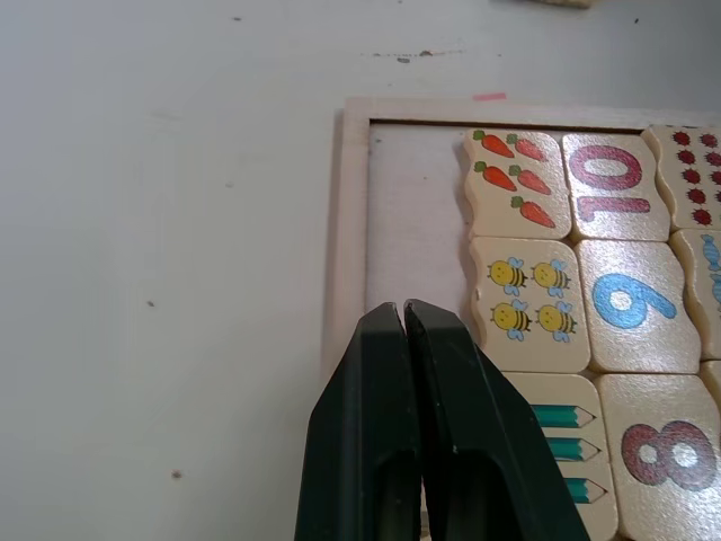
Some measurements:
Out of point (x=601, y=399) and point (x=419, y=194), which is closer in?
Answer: Point (x=601, y=399).
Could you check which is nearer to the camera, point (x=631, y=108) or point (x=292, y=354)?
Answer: Point (x=292, y=354).
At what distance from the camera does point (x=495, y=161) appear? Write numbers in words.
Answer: Five inches.
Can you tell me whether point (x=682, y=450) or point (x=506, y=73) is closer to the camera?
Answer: Point (x=682, y=450).
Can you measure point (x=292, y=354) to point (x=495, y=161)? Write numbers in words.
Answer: Three inches.
